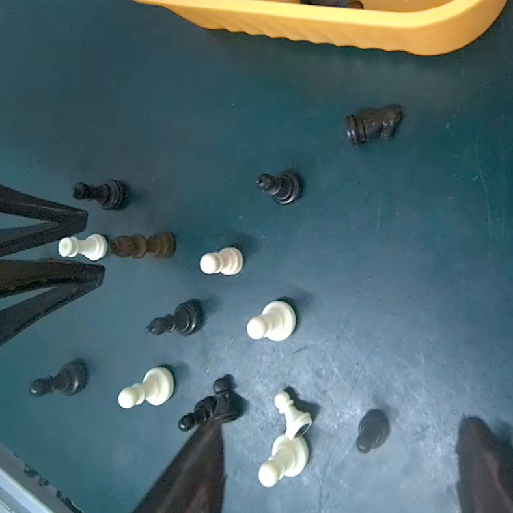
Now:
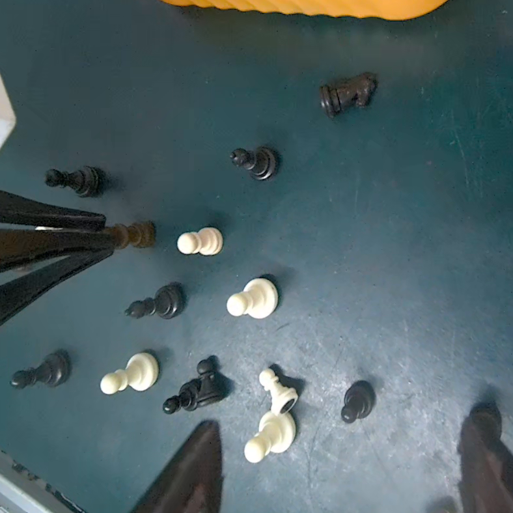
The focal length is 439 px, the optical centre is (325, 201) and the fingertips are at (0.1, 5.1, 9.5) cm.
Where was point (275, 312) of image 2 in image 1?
[292, 336]
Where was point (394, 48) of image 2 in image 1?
[420, 81]
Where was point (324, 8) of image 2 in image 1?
[353, 40]
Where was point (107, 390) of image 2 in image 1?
[125, 404]
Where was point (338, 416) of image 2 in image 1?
[352, 444]
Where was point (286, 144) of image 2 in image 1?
[311, 170]
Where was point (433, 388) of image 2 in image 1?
[448, 422]
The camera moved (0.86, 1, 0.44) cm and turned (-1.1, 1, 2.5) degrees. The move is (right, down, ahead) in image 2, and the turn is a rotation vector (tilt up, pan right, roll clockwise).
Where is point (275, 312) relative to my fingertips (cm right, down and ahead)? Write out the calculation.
Same point in image 1: (292, 336)
Lens distortion: small, but non-square pixels can throw off triangulation
Estimated depth ≈ 26.4 cm
Right of the camera ≈ -3.0 cm
Down from the camera ≈ 6.3 cm
Offset = (right, down, depth) - fingertips = (-3.0, 6.3, 26.4) - (0.1, 5.1, 9.5) = (-3.1, 1.2, 16.9) cm
If I closed now, would that point be between the fingertips? no
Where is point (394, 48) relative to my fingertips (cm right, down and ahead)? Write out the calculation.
Same point in image 1: (420, 81)
Lens distortion: small
With the camera's turn undone = (420, 81) rotated by (1.1, -1, -2.5) degrees = (407, 68)
Parallax in y = 68 - 48 = 20 px
Pixels from centre = 68 - 201 = -133 px
Depth = (focal length · move down - pixels from centre · move ahead) / parallax = (439 · 1 - (-133) · 0.44) / 20 = (439 - (-58.52)) / 20 = 497.52 / 20 = 24.9 cm
Right of the camera ≈ 3.9 cm
Down from the camera ≈ -8.1 cm
Offset = (right, down, depth) - fingertips = (3.9, -8.1, 24.9) - (0.1, 5.1, 9.5) = (3.8, -13.2, 15.4) cm
If I closed now, would that point be between the fingertips? no
